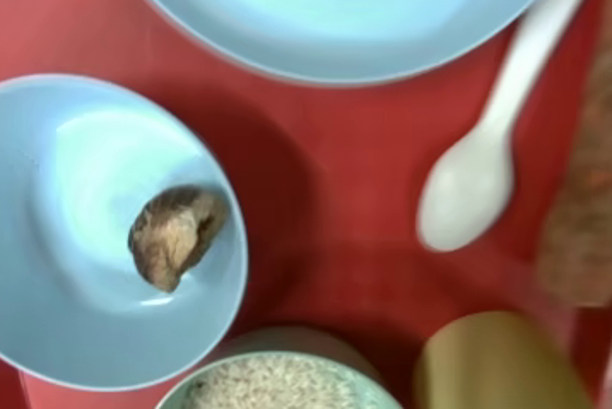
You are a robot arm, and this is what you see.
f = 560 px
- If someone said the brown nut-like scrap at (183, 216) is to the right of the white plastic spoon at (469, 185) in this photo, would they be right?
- no
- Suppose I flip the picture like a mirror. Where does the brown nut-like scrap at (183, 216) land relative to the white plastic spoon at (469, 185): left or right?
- right
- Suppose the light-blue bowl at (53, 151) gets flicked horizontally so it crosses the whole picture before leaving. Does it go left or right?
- right
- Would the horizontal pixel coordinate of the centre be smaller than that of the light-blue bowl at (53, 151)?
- no
